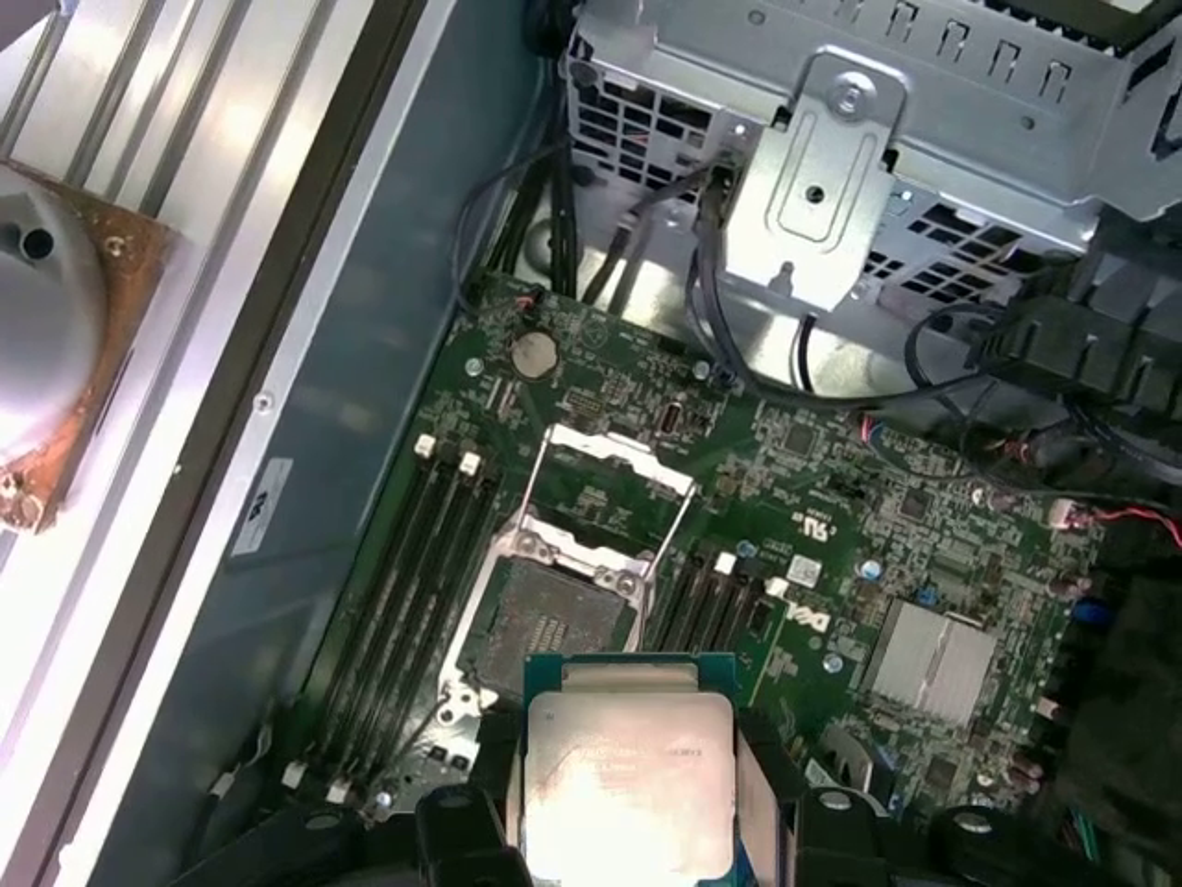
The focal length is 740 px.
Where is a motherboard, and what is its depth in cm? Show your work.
Position in the image: (593, 494)
Edge pixels: (371, 519), (1037, 783)
Size in the image = sqrt((1037 - 371)^2 + (783 - 519)^2) = 716 px
True size: about 30.8 cm
Distance = focal length * true size / size in the image = 740 * 30.8 / 716 = 31.8 cm
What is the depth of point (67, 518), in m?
0.34
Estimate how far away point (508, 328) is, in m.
0.33
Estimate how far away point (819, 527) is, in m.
0.32
